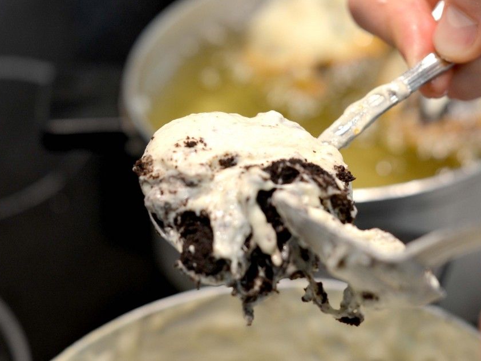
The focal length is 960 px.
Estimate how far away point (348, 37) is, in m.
0.579
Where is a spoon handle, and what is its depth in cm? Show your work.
Pixel: (382, 100)
Opposite edges: (324, 141), (441, 59)
Apparent size = sqrt((441 - 324)**2 + (141 - 59)**2) = 143 px
Real size ~ 5.3 cm
Depth = focal length * real size / apparent size = 960 * 5.3 / 143 = 35.6 cm
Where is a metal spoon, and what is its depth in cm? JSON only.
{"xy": [374, 259], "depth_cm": 27.9}
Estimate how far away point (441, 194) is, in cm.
44.7
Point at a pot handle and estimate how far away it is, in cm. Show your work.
Pixel: (83, 110)
Opposite edges: (78, 147), (89, 65)
Apparent size = sqrt((89 - 78)**2 + (147 - 65)**2) = 83 px
Real size ~ 4.3 cm
Depth = focal length * real size / apparent size = 960 * 4.3 / 83 = 49.7 cm
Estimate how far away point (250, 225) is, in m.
0.303
